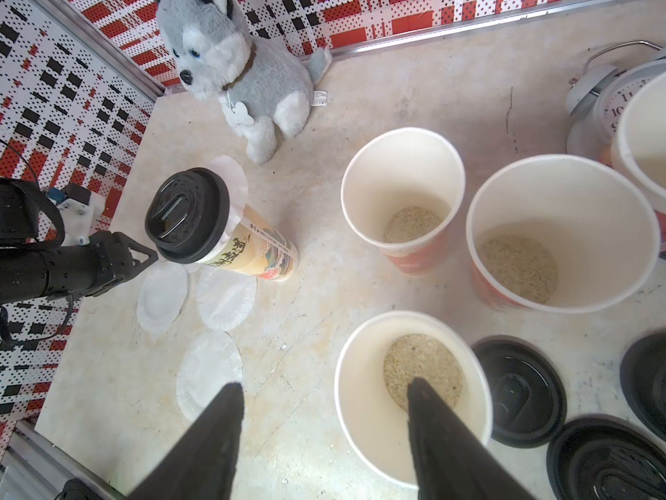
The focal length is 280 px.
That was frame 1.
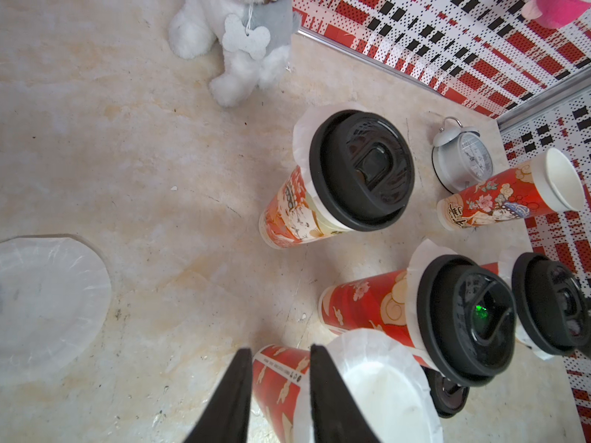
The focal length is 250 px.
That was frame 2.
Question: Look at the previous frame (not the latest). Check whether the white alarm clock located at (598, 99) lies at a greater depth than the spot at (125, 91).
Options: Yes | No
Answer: No

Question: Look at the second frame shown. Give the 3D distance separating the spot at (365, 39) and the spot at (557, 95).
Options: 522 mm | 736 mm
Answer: 522 mm

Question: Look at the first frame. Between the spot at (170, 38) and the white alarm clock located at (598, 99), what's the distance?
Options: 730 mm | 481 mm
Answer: 481 mm

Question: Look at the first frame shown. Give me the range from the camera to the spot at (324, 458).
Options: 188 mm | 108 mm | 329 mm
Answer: 329 mm

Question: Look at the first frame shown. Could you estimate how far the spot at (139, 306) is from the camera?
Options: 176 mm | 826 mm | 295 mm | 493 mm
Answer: 493 mm

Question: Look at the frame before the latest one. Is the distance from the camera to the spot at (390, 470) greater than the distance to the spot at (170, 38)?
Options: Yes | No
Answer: No

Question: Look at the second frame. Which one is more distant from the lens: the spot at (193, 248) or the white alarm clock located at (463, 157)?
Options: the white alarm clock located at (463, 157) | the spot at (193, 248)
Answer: the white alarm clock located at (463, 157)

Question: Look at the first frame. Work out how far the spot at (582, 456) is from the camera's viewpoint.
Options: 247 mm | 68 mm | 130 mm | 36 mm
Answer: 247 mm

